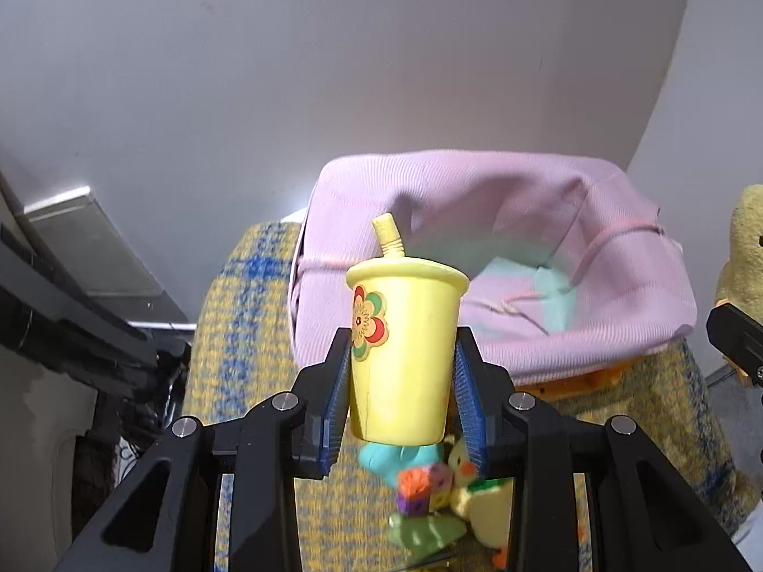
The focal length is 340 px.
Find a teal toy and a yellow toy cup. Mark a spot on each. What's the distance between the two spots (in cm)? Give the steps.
Teal toy: at (382, 460), depth ≈ 23.0 cm
Yellow toy cup: at (404, 299), depth ≈ 9.7 cm
Offset in the image plane ≈ 14.8 cm
Depth offset = 23.0 − 9.7 = 13.3 cm
Distance = √(offset in the image plane² + depth offset²) = √(14.8² + 13.3²) = 19.9 cm
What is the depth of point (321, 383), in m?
0.082
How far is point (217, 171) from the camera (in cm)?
42.3
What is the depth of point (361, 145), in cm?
41.7
